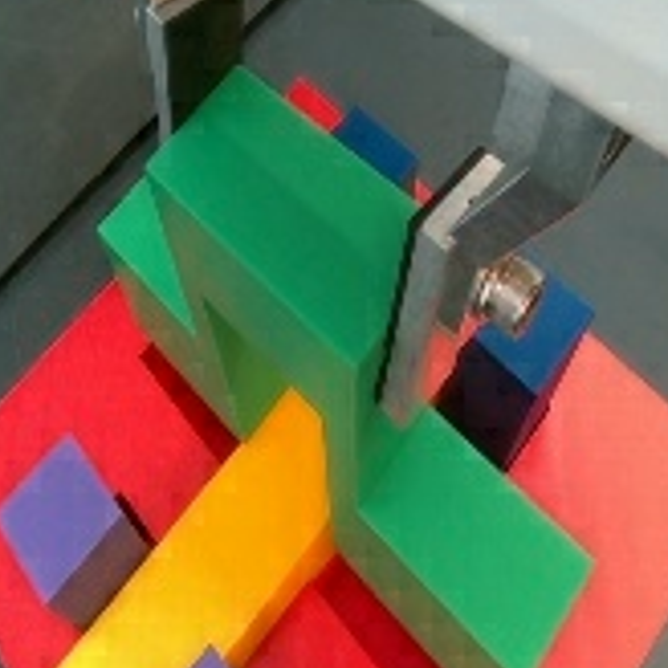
**Which is farther out, the surface at x=91, y=107 or the surface at x=144, y=596?**
The surface at x=91, y=107 is the farther one.

**What is the distance between the camera and the surface at x=600, y=258, in centimetres?**
Close to 34.7 cm.

**Is the surface at x=425, y=26 at less than 30 cm from the camera?**
No.

**What depth does the camera see the surface at x=580, y=576 at, in centimetres?**
Depth: 17.0 cm.

**Need depth of the surface at x=193, y=173 from the camera. [centimetres]**
14.9 cm.

